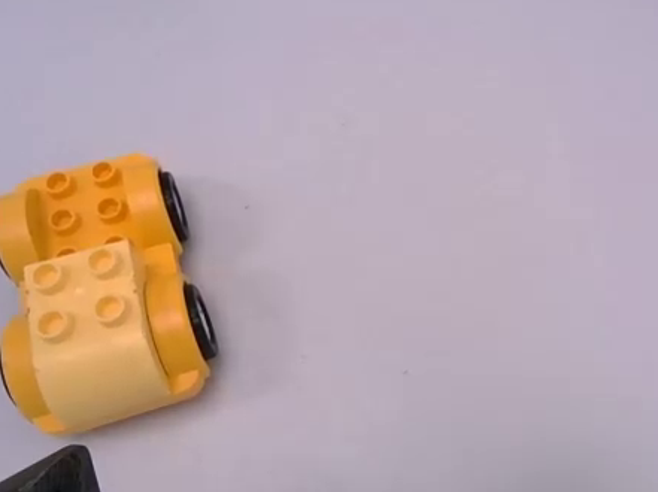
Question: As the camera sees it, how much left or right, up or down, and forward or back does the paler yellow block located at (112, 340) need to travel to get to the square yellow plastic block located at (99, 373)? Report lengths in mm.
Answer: Left by 4 mm; down by 9 mm; back by 1 mm.

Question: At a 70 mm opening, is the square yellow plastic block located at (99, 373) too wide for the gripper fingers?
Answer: Nope.

